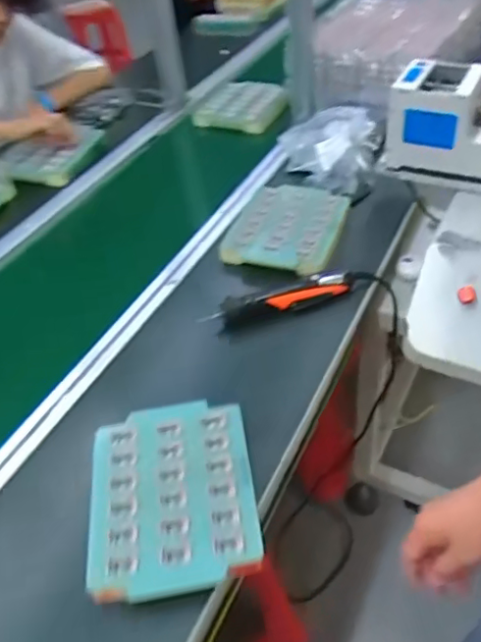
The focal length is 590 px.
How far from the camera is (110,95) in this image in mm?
1491

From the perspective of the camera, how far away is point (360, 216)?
1.059 meters

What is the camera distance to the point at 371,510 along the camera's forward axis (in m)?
1.400

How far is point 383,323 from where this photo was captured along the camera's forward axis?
0.986 meters

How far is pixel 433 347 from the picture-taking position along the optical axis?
2.704 feet

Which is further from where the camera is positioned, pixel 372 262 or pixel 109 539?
pixel 372 262

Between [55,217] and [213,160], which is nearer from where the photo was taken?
[55,217]

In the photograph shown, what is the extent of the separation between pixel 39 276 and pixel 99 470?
1.921 feet

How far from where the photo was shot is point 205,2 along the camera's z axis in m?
1.857

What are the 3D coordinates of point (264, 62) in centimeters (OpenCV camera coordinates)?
(7.2, -77.3, 173.8)

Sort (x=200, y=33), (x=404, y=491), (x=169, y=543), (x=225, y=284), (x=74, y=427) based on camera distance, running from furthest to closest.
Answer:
1. (x=200, y=33)
2. (x=404, y=491)
3. (x=225, y=284)
4. (x=74, y=427)
5. (x=169, y=543)

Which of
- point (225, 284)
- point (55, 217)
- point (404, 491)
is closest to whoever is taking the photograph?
point (225, 284)

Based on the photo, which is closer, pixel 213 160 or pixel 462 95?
pixel 462 95

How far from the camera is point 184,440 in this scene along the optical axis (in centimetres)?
70.8

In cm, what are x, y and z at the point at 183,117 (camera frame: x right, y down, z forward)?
(-13.8, -49.3, 141.7)

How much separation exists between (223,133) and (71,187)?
398 millimetres

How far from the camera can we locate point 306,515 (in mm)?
1368

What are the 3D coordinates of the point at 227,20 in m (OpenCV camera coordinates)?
(-0.042, -0.957, 1.853)

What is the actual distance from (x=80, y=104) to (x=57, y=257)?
54.5 centimetres

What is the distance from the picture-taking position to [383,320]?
0.981 m

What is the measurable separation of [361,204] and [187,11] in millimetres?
1036

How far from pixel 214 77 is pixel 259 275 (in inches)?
33.34

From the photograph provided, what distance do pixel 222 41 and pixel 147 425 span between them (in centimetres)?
147.3
